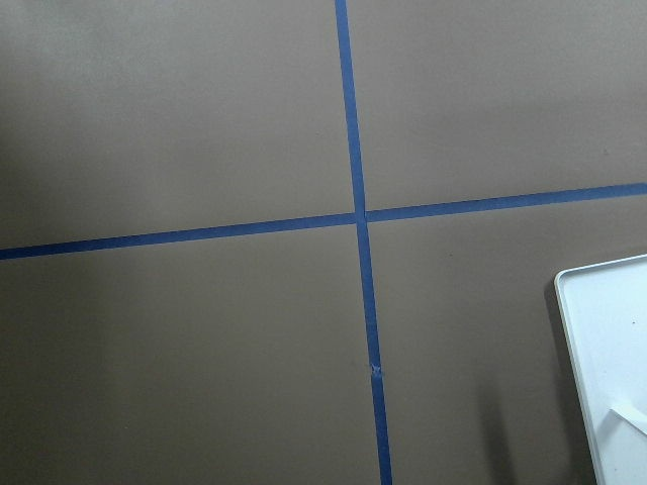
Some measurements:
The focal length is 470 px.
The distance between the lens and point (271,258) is 0.42 metres.
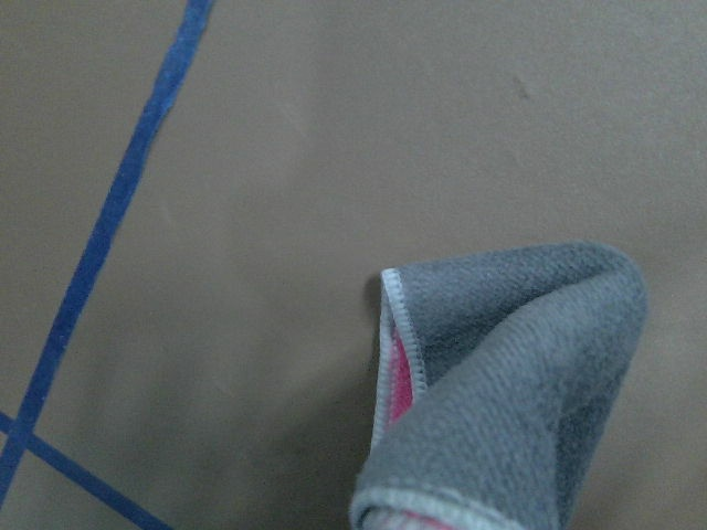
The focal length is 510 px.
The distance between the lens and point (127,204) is 0.20 metres.
